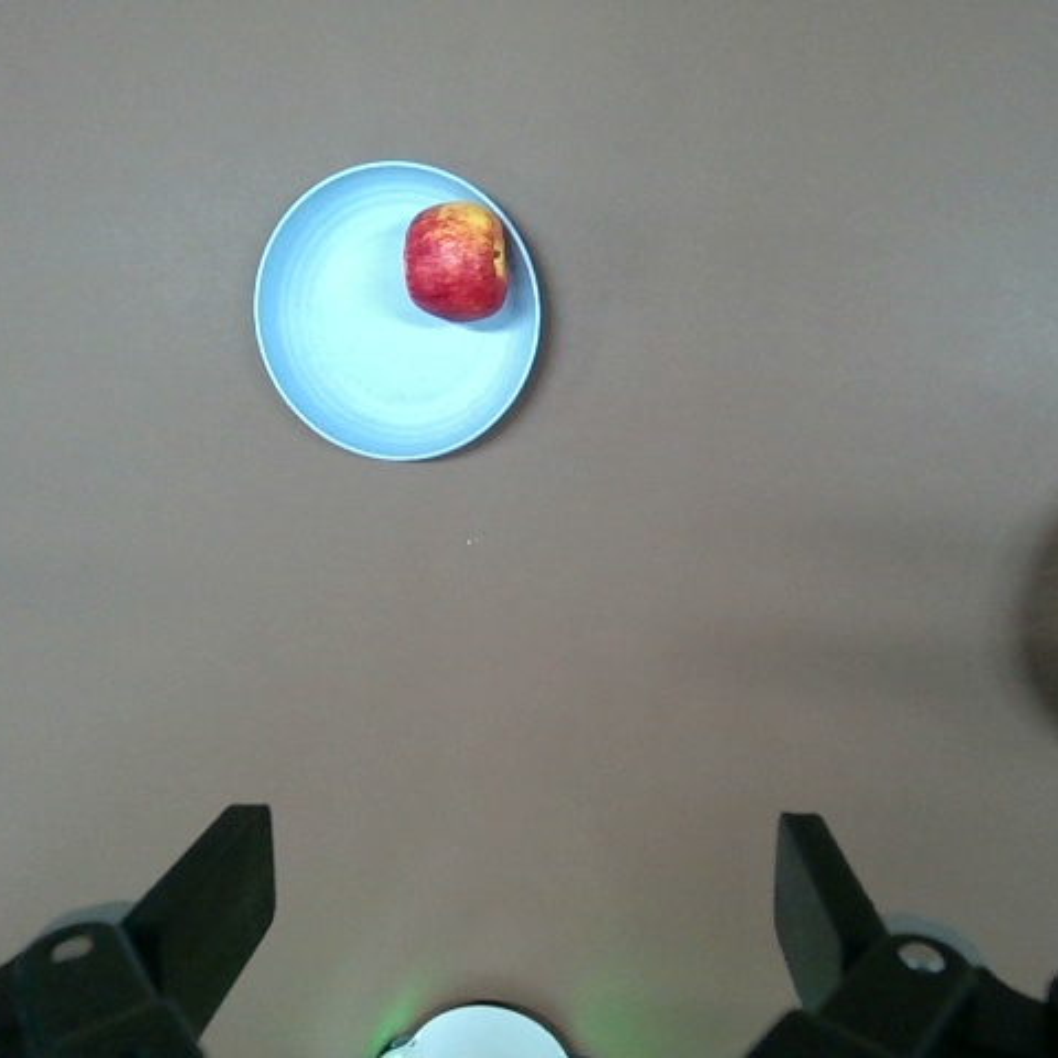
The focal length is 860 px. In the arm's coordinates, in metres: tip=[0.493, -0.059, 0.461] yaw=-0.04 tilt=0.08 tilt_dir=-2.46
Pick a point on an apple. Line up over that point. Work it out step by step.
Apple: at (452, 258)
Where the gripper would land: (606, 531)
Error right in the picture ≈ -0.090 m
Error up in the picture ≈ 0.183 m
Picture right, in the arm's axes = (cos(yaw), sin(yaw)) = (cos(-0.04), sin(-0.04)) = (0.999, -0.040)
Picture up, in the arm's axes = (-sin(yaw), cos(yaw)) = (0.040, 0.999)
Move = error right × picture right + error up × picture up = -0.090 × (0.999, -0.040) + 0.183 × (0.040, 0.999) = (-0.083, 0.186) m
New position = tip + move = (0.493, -0.059) + (-0.083, 0.186) = (0.410, 0.127) m
Length of the move = √((-0.083)² + 0.186²) = 0.204 m
Lined up already (within 0.02 m)? 0.204 ≥ 0.02, so no
